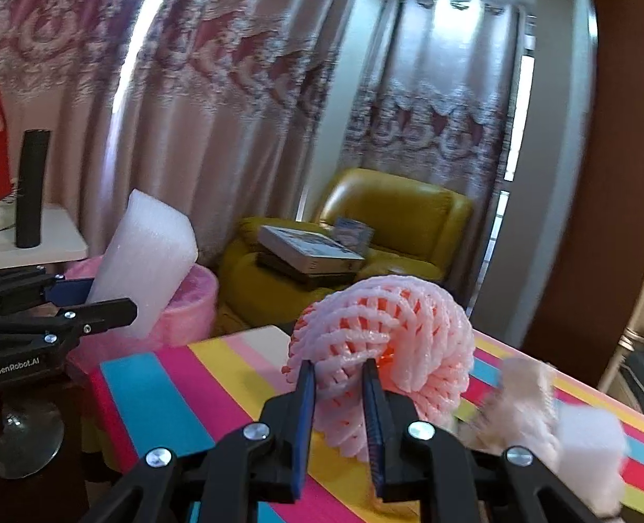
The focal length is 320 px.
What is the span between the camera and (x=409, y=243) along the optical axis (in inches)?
62.47

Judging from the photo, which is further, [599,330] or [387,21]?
[387,21]

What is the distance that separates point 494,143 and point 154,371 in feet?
6.118

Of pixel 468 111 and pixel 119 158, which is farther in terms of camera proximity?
pixel 468 111

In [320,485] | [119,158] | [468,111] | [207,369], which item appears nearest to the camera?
[320,485]

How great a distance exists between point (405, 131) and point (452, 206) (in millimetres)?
653

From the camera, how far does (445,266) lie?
5.178 feet

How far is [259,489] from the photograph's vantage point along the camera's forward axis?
0.190 feet

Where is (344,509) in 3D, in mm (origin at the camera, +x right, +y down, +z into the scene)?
(13, 170, 174)

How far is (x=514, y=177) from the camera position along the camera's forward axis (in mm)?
1358

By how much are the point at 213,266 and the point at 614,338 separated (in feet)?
5.458

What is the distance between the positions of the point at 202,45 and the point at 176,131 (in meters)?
0.390

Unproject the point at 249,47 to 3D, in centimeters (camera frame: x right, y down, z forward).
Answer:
(-34.7, -100.4, 124.2)

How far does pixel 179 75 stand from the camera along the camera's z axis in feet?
3.209

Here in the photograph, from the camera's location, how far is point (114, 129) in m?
0.847

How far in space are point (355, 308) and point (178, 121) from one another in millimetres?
1282

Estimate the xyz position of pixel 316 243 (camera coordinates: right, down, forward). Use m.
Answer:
(-0.022, -0.073, 1.339)

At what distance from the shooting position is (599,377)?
22.11 inches

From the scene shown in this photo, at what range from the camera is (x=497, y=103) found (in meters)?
1.493

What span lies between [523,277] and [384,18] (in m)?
1.932

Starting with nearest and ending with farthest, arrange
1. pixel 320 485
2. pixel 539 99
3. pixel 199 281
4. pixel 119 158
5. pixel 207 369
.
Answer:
pixel 320 485
pixel 207 369
pixel 199 281
pixel 119 158
pixel 539 99

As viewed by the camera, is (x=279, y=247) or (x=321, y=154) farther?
(x=321, y=154)

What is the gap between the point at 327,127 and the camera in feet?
6.031
